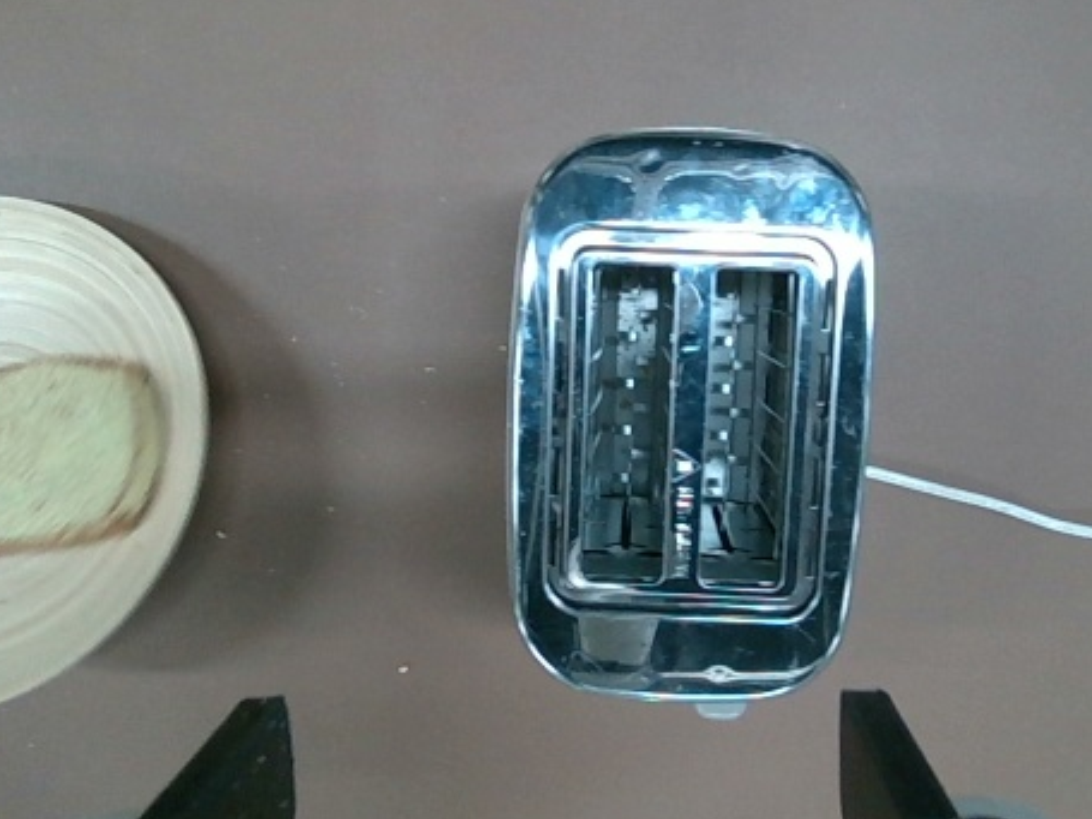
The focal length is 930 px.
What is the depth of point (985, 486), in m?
0.579
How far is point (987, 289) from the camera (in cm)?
56.6
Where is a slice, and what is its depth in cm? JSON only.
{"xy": [42, 450], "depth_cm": 56.8}
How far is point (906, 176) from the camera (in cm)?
56.0
